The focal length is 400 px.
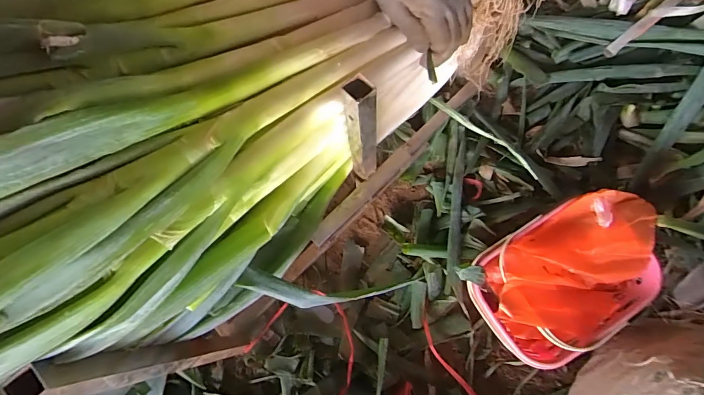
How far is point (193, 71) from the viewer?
351mm

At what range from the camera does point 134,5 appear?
36.8 centimetres

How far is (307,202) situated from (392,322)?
0.999 ft

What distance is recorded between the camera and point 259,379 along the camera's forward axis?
72.1cm

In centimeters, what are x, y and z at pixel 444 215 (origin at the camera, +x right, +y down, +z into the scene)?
(17.7, 3.4, 76.4)

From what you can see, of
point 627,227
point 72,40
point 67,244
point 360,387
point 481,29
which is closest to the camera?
point 67,244

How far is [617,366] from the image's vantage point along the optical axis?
0.58 m

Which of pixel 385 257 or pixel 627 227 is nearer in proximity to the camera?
pixel 627 227

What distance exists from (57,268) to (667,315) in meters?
0.85

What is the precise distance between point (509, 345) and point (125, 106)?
24.01 inches

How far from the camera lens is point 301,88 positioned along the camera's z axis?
390 mm

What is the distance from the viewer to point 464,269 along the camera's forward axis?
716mm

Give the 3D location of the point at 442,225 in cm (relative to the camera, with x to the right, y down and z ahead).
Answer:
(17.3, 5.4, 76.2)

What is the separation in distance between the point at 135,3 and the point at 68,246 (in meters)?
0.23

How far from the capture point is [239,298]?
50.5cm

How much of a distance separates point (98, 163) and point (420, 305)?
0.58m

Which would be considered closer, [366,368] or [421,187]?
[366,368]

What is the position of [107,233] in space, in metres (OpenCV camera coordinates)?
(-0.174, 0.026, 0.285)

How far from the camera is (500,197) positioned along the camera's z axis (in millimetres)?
783

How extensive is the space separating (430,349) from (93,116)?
25.20 inches

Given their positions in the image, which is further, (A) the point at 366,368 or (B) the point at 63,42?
(A) the point at 366,368

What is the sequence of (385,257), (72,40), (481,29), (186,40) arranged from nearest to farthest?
(72,40) → (186,40) → (481,29) → (385,257)

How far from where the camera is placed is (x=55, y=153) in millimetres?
266
